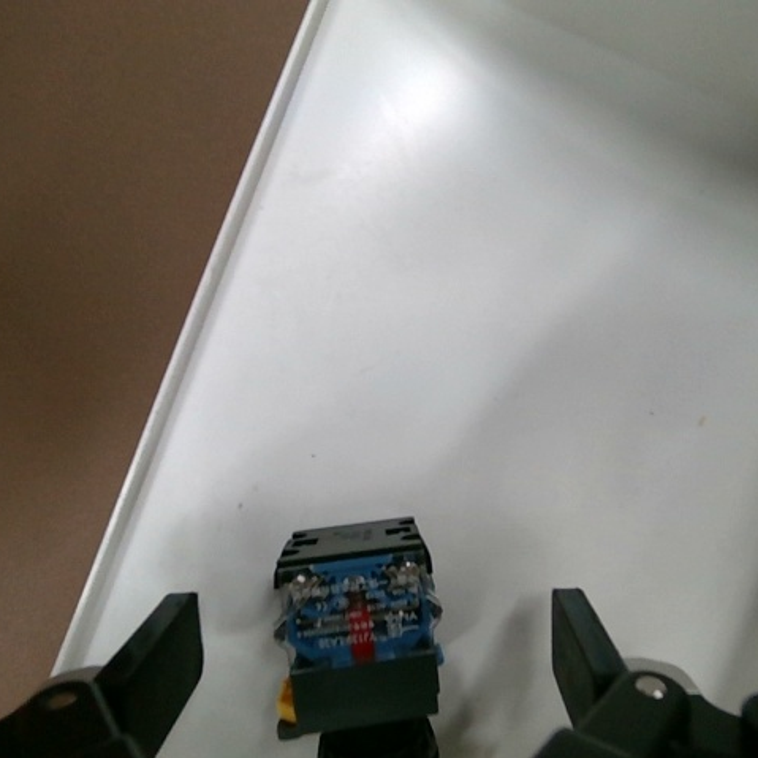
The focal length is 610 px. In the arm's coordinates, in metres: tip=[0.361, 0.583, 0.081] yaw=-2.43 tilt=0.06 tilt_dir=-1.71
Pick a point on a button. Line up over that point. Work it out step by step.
Button: at (358, 625)
Where the gripper would land: (376, 605)
Offset right in the image ≈ -0.003 m
Offset up in the image ≈ 0.008 m, ignoring height (the point only appears below the landing spot because of the viewpoint)
Image right, in the arm's axes = (cos(yaw), sin(yaw)) = (cos(-2.43), sin(-2.43)) = (-0.757, -0.653)
Image up, in the arm's axes = (-sin(yaw), cos(yaw)) = (0.653, -0.757)
Move = offset right × image right + offset up × image up = -0.003 × (-0.757, -0.653) + 0.008 × (0.653, -0.757) = (0.007, -0.004) m
Target = tip + move = (0.361, 0.583) + (0.007, -0.004) = (0.368, 0.579) m
Distance to move = √(0.007² + (-0.004)²) = 0.008 m
Lined up to begin with (within 0.02 m)? 0.008 < 0.02, so yes
